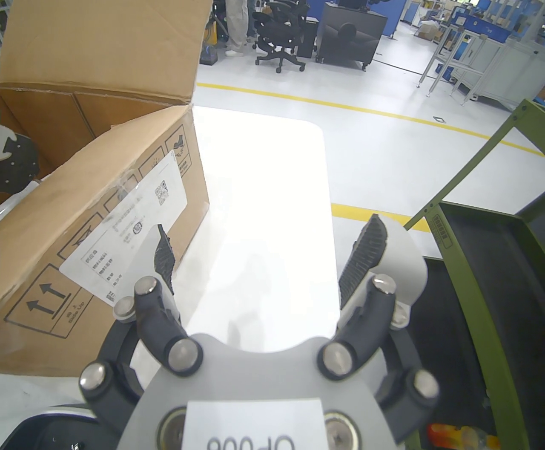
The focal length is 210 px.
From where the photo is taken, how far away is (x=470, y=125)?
2.01m

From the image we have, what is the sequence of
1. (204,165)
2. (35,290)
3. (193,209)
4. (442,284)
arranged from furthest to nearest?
(442,284) > (204,165) > (193,209) > (35,290)

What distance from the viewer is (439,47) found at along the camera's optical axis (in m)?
2.13

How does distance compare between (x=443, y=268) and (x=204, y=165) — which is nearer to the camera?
(x=204, y=165)

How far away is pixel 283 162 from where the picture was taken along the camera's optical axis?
41.0 cm

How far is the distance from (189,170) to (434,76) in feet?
13.84

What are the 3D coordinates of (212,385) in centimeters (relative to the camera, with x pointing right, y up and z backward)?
(-1.3, -4.3, -5.1)

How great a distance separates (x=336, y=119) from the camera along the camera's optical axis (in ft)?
5.91

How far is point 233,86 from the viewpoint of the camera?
6.748ft

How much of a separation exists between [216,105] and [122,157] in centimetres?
192.7

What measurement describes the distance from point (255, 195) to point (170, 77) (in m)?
0.20

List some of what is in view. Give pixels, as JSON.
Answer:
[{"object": "green rack", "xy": [490, 255]}]

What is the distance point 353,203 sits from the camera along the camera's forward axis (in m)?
1.21

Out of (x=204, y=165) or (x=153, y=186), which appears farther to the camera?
(x=204, y=165)

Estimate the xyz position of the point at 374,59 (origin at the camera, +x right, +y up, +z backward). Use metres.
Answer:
(1.793, 2.515, -3.038)

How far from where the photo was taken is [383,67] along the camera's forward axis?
9.311ft

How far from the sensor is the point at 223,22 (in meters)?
2.52

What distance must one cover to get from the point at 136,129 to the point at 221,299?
203 millimetres
